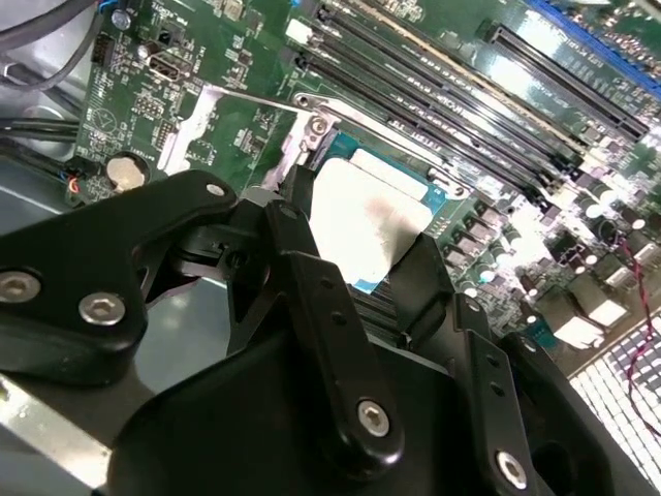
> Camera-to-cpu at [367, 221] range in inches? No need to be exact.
The camera is 6 inches from the cpu at [367, 221].
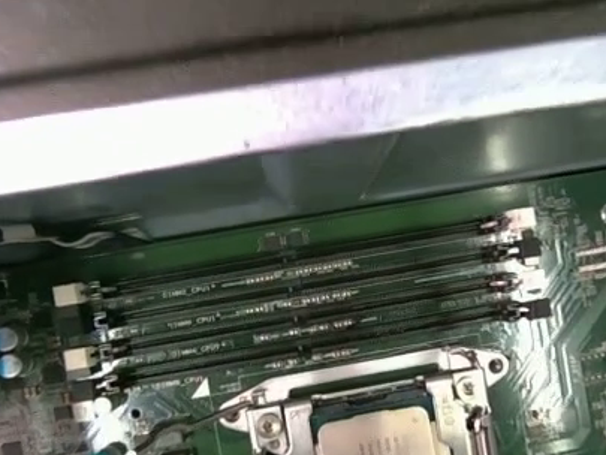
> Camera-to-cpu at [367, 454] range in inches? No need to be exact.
The camera is 8 inches from the cpu at [367, 454].
